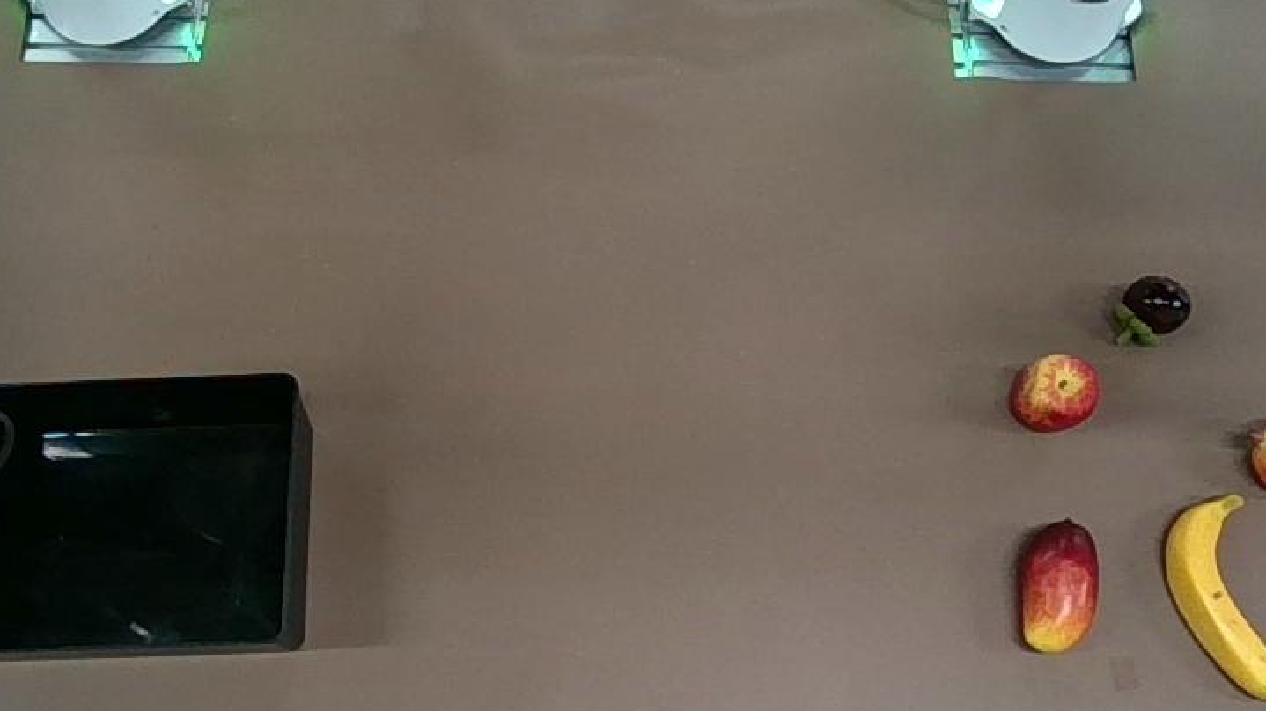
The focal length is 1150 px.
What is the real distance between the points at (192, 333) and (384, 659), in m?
0.39
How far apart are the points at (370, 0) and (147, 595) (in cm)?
69.7
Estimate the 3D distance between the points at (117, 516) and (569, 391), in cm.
44.7
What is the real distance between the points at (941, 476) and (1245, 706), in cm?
33.4
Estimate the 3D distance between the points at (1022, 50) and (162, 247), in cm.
95.0
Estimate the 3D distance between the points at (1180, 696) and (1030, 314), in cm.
39.0
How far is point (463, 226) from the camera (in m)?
1.19
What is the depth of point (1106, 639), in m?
1.05
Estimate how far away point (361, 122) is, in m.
1.23
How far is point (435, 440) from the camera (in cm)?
111.9
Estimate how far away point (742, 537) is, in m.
1.09
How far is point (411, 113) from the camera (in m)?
1.24
